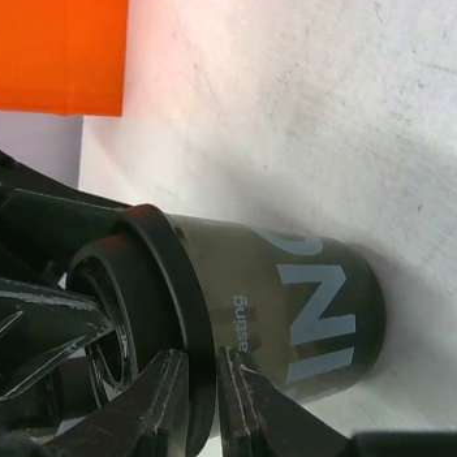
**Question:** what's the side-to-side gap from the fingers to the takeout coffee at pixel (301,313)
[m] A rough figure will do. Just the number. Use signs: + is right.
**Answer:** +0.04

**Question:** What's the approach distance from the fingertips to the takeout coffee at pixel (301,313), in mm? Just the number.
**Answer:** 23

